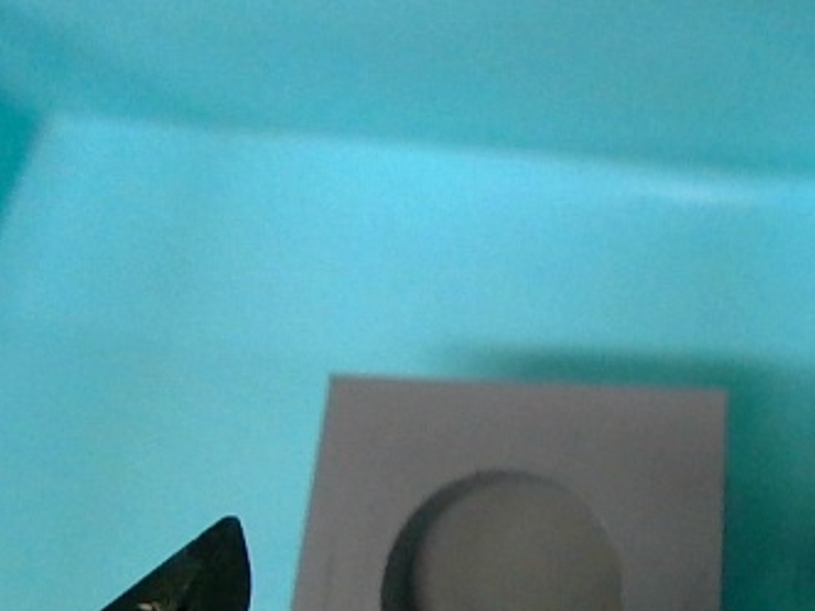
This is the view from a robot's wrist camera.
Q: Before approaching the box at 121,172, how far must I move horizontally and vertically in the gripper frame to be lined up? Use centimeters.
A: Left by 16.4 cm, then down by 5.7 cm.
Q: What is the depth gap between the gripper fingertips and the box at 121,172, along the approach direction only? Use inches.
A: 9.9 in.
